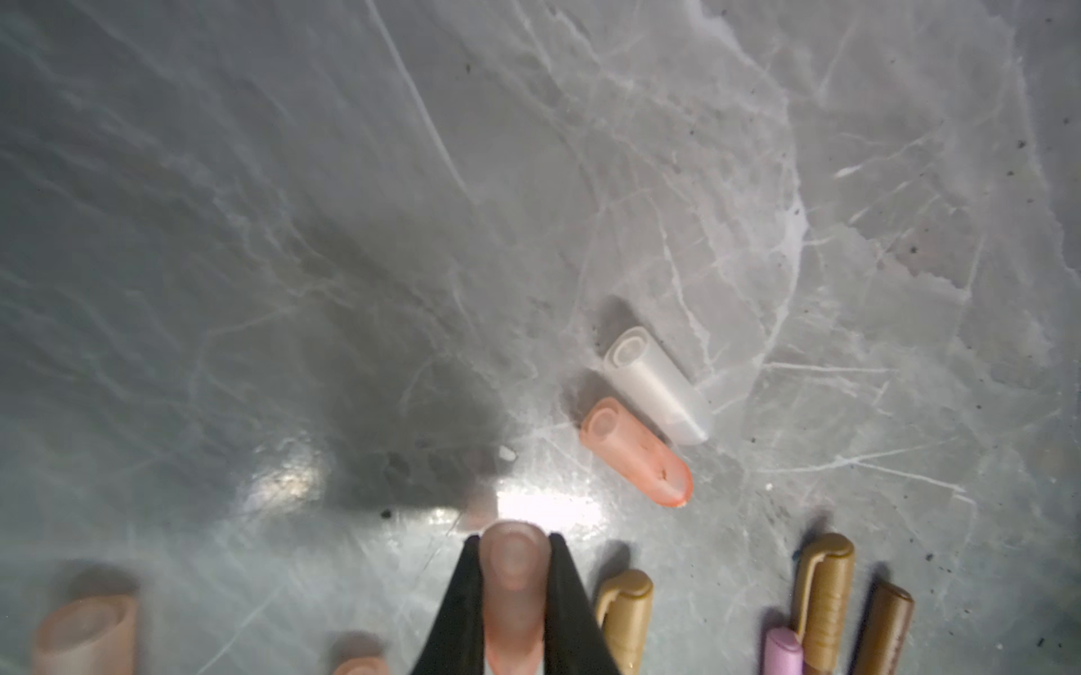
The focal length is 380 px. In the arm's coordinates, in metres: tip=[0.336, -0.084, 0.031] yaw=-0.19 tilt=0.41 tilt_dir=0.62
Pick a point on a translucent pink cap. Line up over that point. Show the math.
Translucent pink cap: pixel (513, 608)
Going straight down, the gripper lands at: (515, 560)
Offset right in the image: about -0.006 m
Offset up in the image: about 0.003 m
Image right, in the arm's axes = (cos(yaw), sin(yaw)) = (cos(-0.19), sin(-0.19)) = (0.982, -0.189)
Image up, in the arm's axes = (-sin(yaw), cos(yaw)) = (0.189, 0.982)
Move = offset right * image right + offset up * image up = -0.006 * (0.982, -0.189) + 0.003 * (0.189, 0.982) = (-0.005, 0.004) m
Target = tip + move = (0.336, -0.084) + (-0.005, 0.004) = (0.331, -0.080) m
Length of the move = sqrt((-0.005)^2 + 0.004^2) = 0.006 m
Lined up before the move (within 0.02 m)? 0.006 < 0.02, so yes
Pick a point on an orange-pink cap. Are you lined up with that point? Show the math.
Orange-pink cap: pixel (637, 454)
Going straight down, the gripper lands at: (515, 560)
Offset right in the image: about 0.038 m
Offset up in the image: about 0.019 m
Image right, in the arm's axes = (cos(yaw), sin(yaw)) = (cos(-0.19), sin(-0.19)) = (0.982, -0.189)
Image up, in the arm's axes = (-sin(yaw), cos(yaw)) = (0.189, 0.982)
Move = offset right * image right + offset up * image up = 0.038 * (0.982, -0.189) + 0.019 * (0.189, 0.982) = (0.041, 0.011) m
Target = tip + move = (0.336, -0.084) + (0.041, 0.011) = (0.377, -0.073) m
Length of the move = sqrt(0.041^2 + 0.011^2) = 0.042 m
Lined up (within 0.02 m)? 0.042 >= 0.02, so no
